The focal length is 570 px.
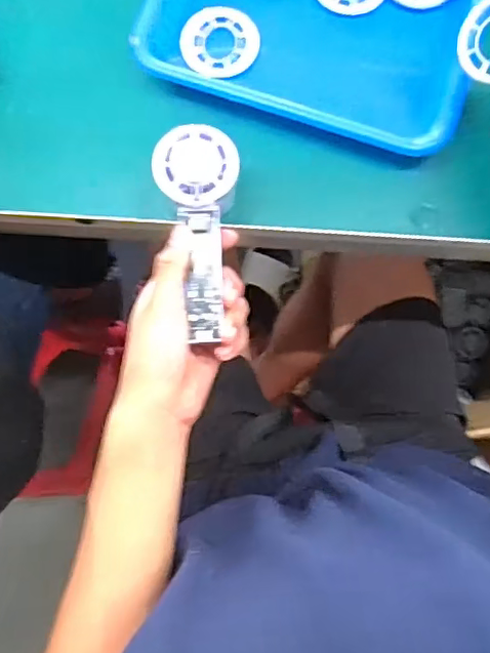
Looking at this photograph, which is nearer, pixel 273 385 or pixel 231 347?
pixel 231 347

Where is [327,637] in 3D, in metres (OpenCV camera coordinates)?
(0.038, 0.143, 0.273)

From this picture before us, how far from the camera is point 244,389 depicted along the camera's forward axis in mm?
637

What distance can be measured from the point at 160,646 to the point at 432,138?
1.209ft

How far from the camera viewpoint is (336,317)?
0.730 metres

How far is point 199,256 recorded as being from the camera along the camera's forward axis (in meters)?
0.396

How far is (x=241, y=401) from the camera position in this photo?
62.5cm

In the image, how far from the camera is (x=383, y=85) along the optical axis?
0.448 metres

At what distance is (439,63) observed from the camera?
1.446ft

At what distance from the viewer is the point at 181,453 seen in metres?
0.399

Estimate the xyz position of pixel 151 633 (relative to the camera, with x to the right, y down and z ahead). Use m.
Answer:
(-0.049, 0.160, 0.308)

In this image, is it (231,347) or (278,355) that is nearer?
(231,347)

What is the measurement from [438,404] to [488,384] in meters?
0.422

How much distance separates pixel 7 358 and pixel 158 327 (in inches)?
11.19

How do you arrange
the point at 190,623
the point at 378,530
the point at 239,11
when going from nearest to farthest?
the point at 190,623
the point at 378,530
the point at 239,11

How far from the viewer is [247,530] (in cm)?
38.1

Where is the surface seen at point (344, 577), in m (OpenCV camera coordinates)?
(0.052, 0.130, 0.305)

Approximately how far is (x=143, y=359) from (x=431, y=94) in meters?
0.299

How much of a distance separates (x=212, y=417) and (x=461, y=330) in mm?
616

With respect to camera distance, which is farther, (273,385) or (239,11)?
(273,385)

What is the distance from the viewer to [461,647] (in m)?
0.250

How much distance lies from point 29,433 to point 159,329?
325 millimetres

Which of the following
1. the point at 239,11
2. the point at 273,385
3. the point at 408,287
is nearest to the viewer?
the point at 239,11
